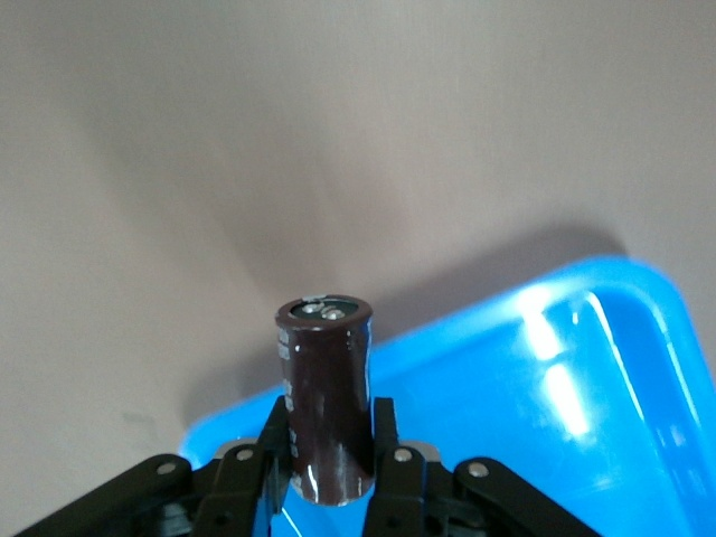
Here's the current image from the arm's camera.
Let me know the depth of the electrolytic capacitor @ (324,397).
12.4 cm

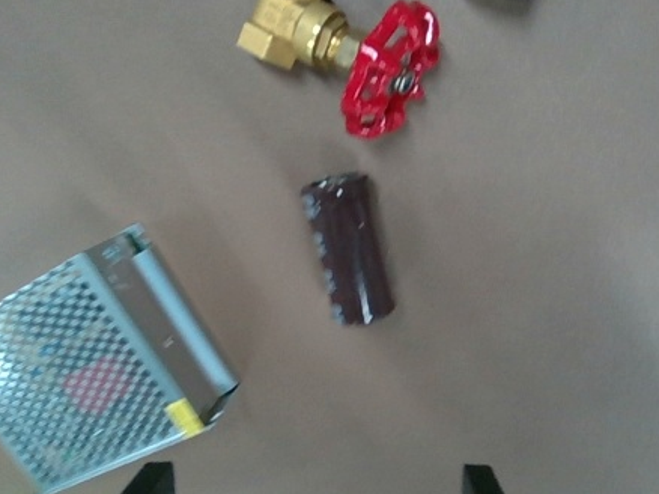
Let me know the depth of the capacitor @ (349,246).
25.3 cm

